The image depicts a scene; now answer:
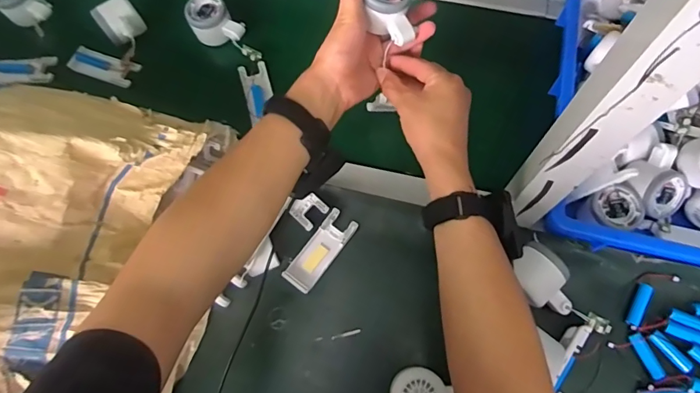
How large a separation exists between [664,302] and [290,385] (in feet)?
1.473

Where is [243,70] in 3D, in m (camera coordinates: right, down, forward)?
(-0.159, -0.190, 0.672)

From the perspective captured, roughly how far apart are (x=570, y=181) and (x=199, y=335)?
447 mm

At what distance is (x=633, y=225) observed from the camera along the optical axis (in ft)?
1.641

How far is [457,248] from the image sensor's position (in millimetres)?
409

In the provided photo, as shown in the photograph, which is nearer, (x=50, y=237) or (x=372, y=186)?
(x=50, y=237)

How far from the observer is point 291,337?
21.78 inches

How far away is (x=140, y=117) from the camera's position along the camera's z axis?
0.516 meters

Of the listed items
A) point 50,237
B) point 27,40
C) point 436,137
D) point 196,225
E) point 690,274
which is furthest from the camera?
point 27,40

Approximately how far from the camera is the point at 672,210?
1.714ft

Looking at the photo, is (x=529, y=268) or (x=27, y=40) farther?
(x=27, y=40)

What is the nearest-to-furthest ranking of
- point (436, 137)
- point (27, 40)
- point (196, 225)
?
point (196, 225)
point (436, 137)
point (27, 40)

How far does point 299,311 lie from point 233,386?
0.366ft

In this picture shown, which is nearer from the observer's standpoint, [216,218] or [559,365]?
[216,218]

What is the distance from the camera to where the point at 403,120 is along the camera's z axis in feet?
1.493

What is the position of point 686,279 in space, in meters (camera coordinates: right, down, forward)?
(0.411, 0.102, 0.531)

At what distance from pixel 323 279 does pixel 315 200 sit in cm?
10.1

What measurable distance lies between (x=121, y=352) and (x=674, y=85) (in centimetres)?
38.7

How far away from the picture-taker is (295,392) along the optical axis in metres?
0.533

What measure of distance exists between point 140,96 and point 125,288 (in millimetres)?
440

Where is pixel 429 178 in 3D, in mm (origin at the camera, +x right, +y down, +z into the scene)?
(79, -18, 439)

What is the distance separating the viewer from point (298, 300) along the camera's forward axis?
0.561 metres

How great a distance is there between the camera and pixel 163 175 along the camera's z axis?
0.512 m
